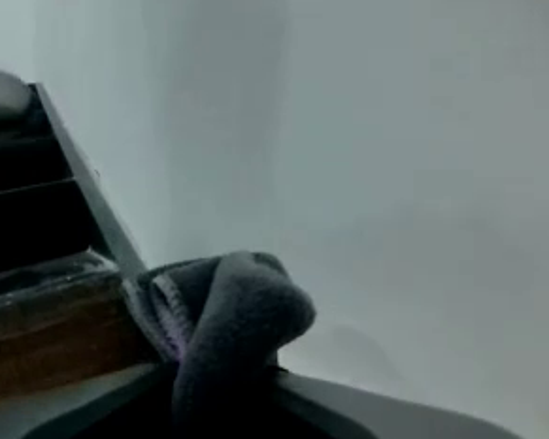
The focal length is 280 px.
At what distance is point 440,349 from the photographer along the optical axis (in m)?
0.143

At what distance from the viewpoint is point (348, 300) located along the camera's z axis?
7.08 inches

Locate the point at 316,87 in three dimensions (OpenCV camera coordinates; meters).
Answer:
(0.026, -0.077, 0.161)

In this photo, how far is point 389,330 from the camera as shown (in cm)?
16.3

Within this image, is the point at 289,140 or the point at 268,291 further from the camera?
the point at 289,140

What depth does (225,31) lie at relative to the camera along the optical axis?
0.631 ft

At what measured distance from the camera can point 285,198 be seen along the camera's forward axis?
0.197 metres

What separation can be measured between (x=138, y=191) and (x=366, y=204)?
31.8 cm

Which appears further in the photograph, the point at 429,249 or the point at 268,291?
the point at 429,249

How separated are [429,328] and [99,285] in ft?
1.193

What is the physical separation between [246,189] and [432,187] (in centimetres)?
13.1

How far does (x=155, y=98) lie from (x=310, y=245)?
0.769 feet

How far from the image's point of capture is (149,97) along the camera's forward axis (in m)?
0.290

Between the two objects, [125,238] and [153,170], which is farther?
[125,238]

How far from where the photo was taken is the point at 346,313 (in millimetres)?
182

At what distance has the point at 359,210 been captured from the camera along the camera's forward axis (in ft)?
0.537

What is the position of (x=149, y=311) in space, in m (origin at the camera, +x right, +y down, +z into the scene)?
(-0.046, 0.036, 0.098)
